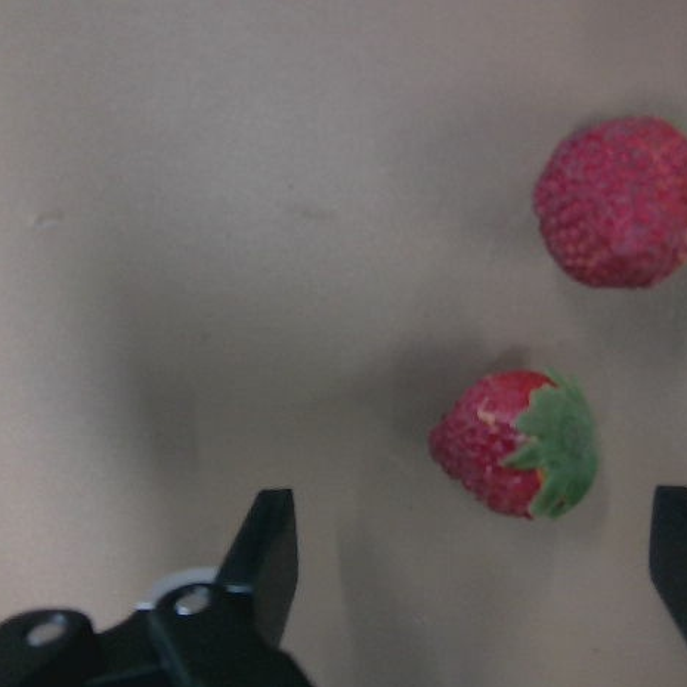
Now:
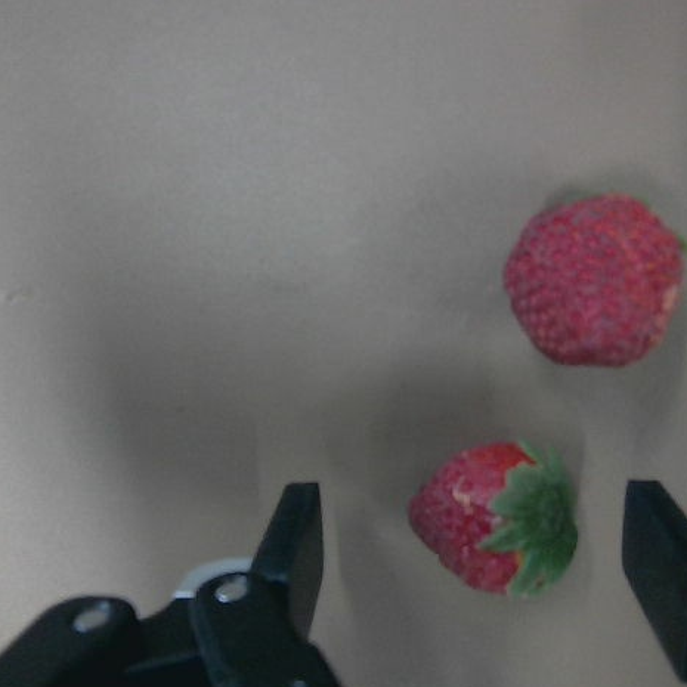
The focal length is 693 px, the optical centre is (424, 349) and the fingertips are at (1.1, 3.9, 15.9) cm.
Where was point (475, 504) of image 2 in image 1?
[499, 422]
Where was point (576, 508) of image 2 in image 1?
[595, 440]
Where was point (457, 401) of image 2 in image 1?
[480, 330]
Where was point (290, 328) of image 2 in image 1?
[317, 256]
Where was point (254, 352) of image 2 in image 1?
[282, 279]
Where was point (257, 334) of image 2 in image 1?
[285, 261]
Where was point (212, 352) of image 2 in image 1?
[239, 278]
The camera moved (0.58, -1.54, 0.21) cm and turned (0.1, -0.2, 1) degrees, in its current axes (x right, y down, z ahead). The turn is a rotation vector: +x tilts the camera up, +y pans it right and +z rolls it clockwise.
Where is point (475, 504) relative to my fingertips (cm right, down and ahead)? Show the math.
Same point in image 1: (499, 422)
Lens distortion: small
With the camera's turn undone = (499, 422) rotated by (-0.1, 0.2, -1) degrees = (503, 422)
Disparity in y = 422 − 504 = -82 px
Pixels from centre = 422 − 349 = 73 px
Depth = (focal length × move down − pixels from centre × move ahead) ÷ disparity = (693 × (-1.54) − 73 × 0.21) ÷ (-82) = (-1067.22 − 15.33) ÷ (-82) = -1082.55 ÷ (-82) = 13.2 cm
Right of the camera = (x − centre x) × depth ÷ focal length = (475 − 424) × 13.2 ÷ 693 = 1.0 cm
Down from the camera = (y − centre y) × depth ÷ focal length = (504 − 349) × 13.2 ÷ 693 = 3.0 cm
Offset = (right, down, depth) − fingertips = (1.0, 3.0, 13.2) − (1.1, 3.9, 15.9) = (-0.1, -0.9, -2.7) cm
Is that point where the fingertips would close? maybe
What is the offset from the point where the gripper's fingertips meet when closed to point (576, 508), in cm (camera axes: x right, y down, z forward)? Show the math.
Same point in image 1: (595, 440)
Lens distortion: small
With the camera's turn undone = (595, 440) rotated by (-0.1, 0.2, -1) degrees = (599, 438)
Disparity in y = 438 − 508 = -70 px
Pixels from centre = 438 − 349 = 89 px
Depth = (focal length × move down − pixels from centre × move ahead) ÷ disparity = (693 × (-1.54) − 89 × 0.21) ÷ (-70) = (-1067.22 − 18.69) ÷ (-70) = -1085.91 ÷ (-70) = 15.5 cm
Right of the camera = (x − centre x) × depth ÷ focal length = (576 − 424) × 15.5 ÷ 693 = 3.4 cm
Down from the camera = (y − centre y) × depth ÷ focal length = (508 − 349) × 15.5 ÷ 693 = 3.6 cm
Offset = (right, down, depth) − fingertips = (3.4, 3.6, 15.5) − (1.1, 3.9, 15.9) = (2.3, -0.3, -0.4) cm
Is that point where the fingertips would close? maybe
